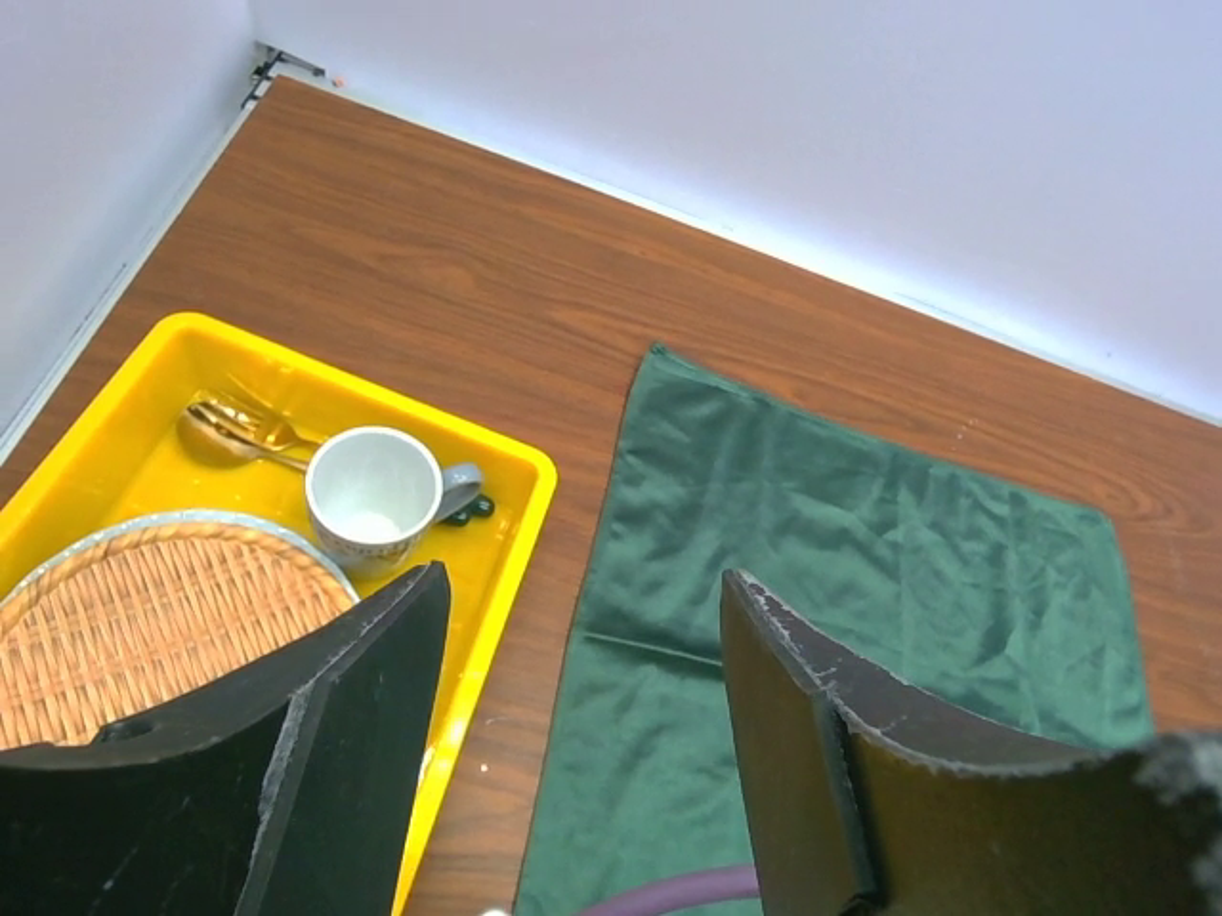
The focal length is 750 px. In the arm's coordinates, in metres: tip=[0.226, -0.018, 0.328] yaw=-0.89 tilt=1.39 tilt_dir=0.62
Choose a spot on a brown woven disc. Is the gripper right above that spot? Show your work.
Brown woven disc: pixel (155, 611)
Where the gripper would land: (442, 775)
Offset right in the picture: about -0.151 m
Offset up in the picture: about 0.074 m
Picture right, in the arm's axes = (cos(yaw), sin(yaw)) = (cos(-0.89), sin(-0.89)) = (0.629, -0.777)
Picture up, in the arm's axes = (-sin(yaw), cos(yaw)) = (0.777, 0.629)
Move = offset right * picture right + offset up * picture up = -0.151 * (0.629, -0.777) + 0.074 * (0.777, 0.629) = (-0.037, 0.164) m
Target = tip + move = (0.226, -0.018) + (-0.037, 0.164) = (0.189, 0.146) m
Length of the move = sqrt((-0.037)^2 + 0.164^2) = 0.168 m
Lined up (within 0.02 m)? 0.168 >= 0.02, so no
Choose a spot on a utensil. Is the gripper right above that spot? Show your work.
Utensil: pixel (210, 437)
Where the gripper would land: (442, 775)
Offset right in the picture: about -0.157 m
Offset up in the picture: about 0.188 m
Picture right, in the arm's axes = (cos(yaw), sin(yaw)) = (cos(-0.89), sin(-0.89)) = (0.629, -0.777)
Picture up, in the arm's axes = (-sin(yaw), cos(yaw)) = (0.777, 0.629)
Move = offset right * picture right + offset up * picture up = -0.157 * (0.629, -0.777) + 0.188 * (0.777, 0.629) = (0.047, 0.240) m
Target = tip + move = (0.226, -0.018) + (0.047, 0.240) = (0.273, 0.222) m
Length of the move = sqrt(0.047^2 + 0.240^2) = 0.245 m
Lined up (within 0.02 m)? 0.245 >= 0.02, so no
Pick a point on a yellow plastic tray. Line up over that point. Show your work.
Yellow plastic tray: pixel (121, 466)
Where the gripper would land: (442, 775)
Offset right in the picture: about -0.194 m
Offset up in the picture: about 0.157 m
Picture right, in the arm's axes = (cos(yaw), sin(yaw)) = (cos(-0.89), sin(-0.89)) = (0.629, -0.777)
Picture up, in the arm's axes = (-sin(yaw), cos(yaw)) = (0.777, 0.629)
Move = offset right * picture right + offset up * picture up = -0.194 * (0.629, -0.777) + 0.157 * (0.777, 0.629) = (0.000, 0.249) m
Target = tip + move = (0.226, -0.018) + (0.000, 0.249) = (0.226, 0.231) m
Length of the move = sqrt(0.000^2 + 0.249^2) = 0.249 m
Lined up before the move (within 0.02 m)? 0.249 >= 0.02, so no
